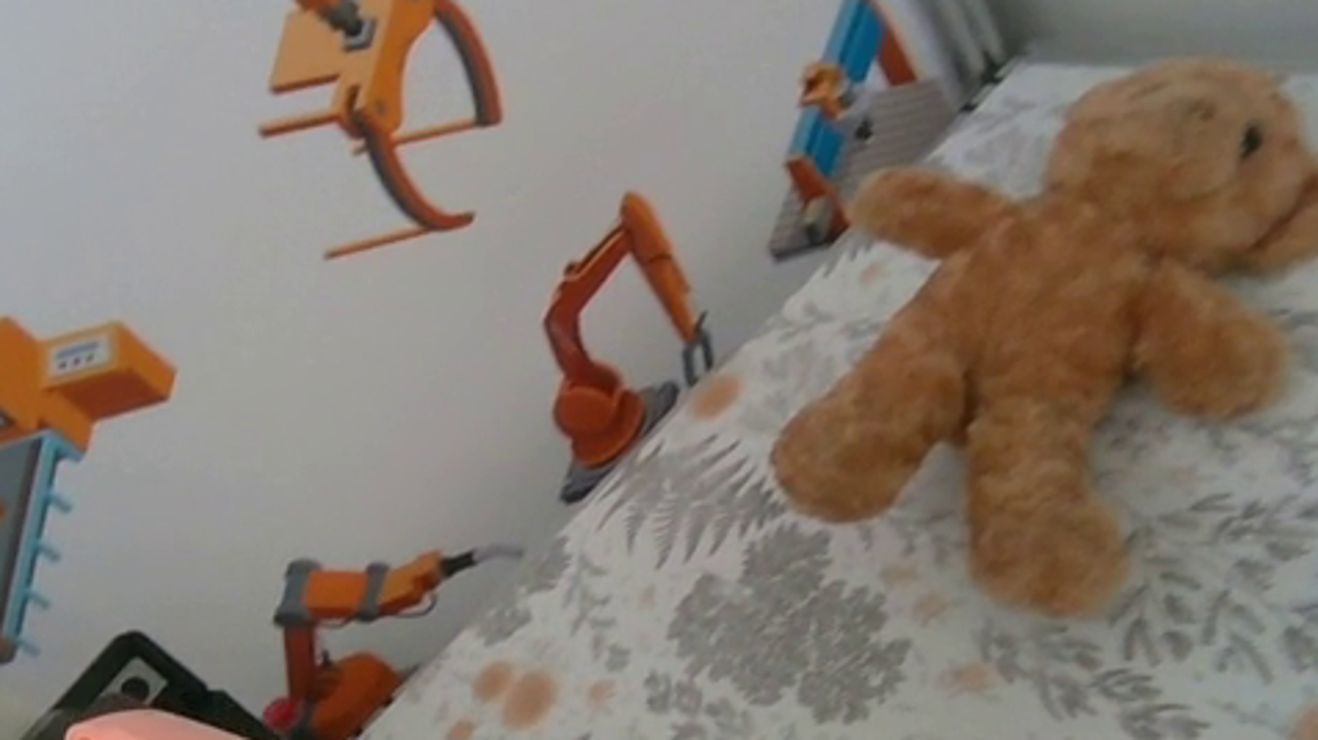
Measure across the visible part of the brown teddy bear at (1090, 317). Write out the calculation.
Real span ≈ 21.0 cm
Endpoints: (852, 210), (1272, 400)
Span in pixels = sqrt((1272 - 852)^2 + (400 - 210)^2) = 461 px
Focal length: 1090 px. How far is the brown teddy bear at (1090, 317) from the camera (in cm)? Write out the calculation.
Depth = focal length * real span / span in pixels = 1090 * 21.0 / 461 = 49.7 cm
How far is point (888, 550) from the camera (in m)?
0.564
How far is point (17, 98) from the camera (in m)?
0.596
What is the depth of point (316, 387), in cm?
72.4
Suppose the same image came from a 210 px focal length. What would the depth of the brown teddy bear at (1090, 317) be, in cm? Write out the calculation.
Depth = focal length * real span / span in pixels = 210 * 21.0 / 461 = 9.6 cm
